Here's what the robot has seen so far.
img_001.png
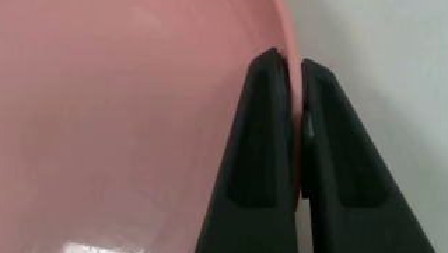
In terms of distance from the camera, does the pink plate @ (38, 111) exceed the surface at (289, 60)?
Yes

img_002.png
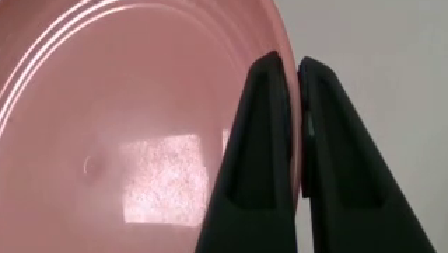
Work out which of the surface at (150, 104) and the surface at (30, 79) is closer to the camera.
The surface at (150, 104)

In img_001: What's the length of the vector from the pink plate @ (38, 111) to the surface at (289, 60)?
8.8cm

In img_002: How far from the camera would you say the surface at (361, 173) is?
8.5cm

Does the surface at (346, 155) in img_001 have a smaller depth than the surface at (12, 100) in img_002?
Yes

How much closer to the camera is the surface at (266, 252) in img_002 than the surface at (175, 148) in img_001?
7.0cm

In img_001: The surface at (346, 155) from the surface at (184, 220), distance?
6.0cm

